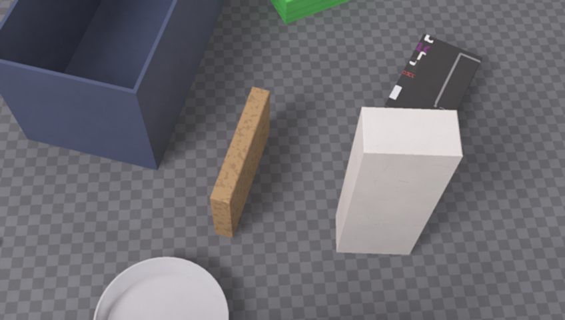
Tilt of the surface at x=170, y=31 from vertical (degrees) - 0°
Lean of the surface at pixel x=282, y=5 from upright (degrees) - 0°
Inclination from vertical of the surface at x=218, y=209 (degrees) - 0°
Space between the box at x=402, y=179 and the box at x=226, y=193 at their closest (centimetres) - 7.2 centimeters
